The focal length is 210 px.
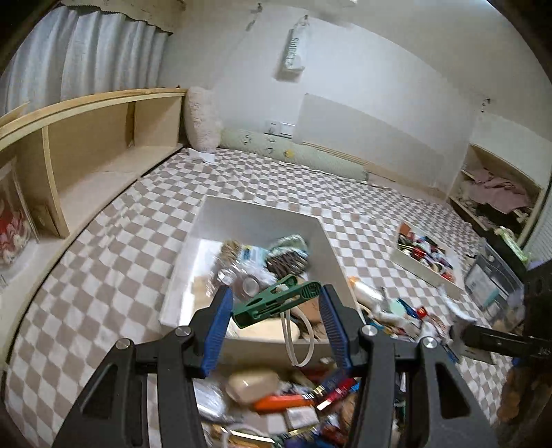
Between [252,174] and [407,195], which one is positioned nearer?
[252,174]

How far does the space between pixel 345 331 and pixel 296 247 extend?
0.418 meters

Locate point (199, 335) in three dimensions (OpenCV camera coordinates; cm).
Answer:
(-3.0, 4.0, 7.5)

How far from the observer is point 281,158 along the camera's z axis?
108.1 cm

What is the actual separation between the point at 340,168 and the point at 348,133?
9.90 inches

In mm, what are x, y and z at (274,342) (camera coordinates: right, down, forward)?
(1, 115, 210)

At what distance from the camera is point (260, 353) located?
0.227m

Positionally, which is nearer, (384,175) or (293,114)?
(293,114)

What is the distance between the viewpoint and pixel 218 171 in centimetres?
78.5

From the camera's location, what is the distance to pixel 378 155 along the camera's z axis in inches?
47.24

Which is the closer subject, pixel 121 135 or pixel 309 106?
pixel 121 135

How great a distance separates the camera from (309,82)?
951 mm

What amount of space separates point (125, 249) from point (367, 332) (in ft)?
1.504

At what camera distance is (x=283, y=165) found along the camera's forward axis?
3.387 feet

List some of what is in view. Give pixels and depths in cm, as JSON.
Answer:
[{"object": "green clip", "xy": [276, 303], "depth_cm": 12.0}]

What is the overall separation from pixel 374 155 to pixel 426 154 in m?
0.455

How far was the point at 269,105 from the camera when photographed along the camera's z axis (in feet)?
3.404

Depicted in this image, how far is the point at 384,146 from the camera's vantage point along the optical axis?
1162 millimetres
